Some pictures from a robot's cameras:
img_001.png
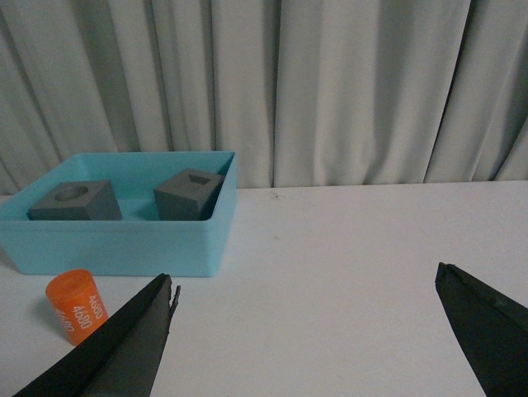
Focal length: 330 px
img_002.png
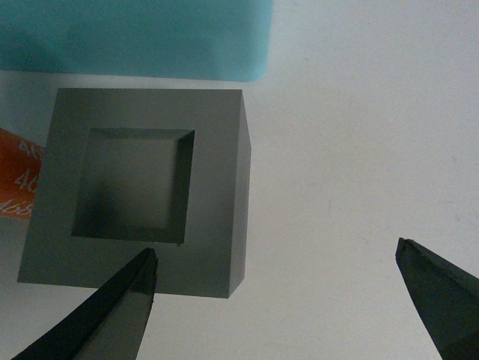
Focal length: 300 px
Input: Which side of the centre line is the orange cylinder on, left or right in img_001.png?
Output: left
